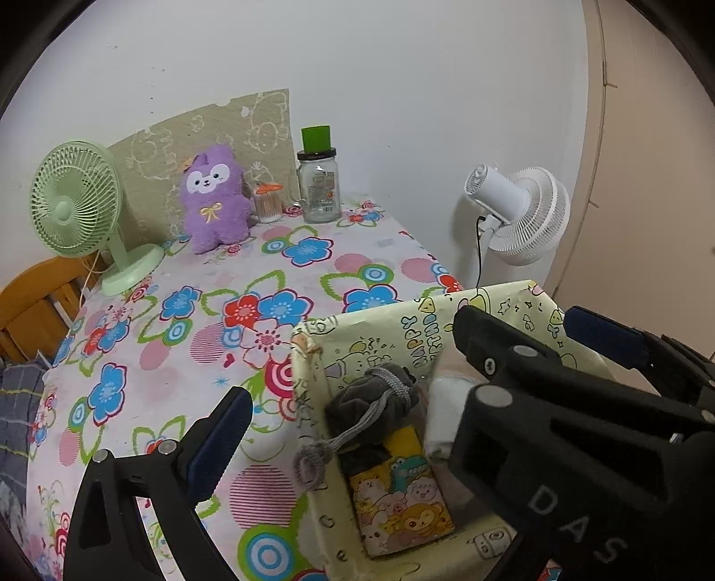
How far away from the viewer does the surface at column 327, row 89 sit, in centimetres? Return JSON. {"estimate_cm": 44.4}
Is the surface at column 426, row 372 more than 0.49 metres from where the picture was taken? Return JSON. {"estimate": false}
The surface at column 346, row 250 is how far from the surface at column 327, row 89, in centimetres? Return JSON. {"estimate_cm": 38.4}
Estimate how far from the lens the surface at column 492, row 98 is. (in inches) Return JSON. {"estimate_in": 20.9}
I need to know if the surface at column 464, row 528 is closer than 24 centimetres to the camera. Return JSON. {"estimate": true}
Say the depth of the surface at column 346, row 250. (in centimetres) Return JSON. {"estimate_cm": 42.5}
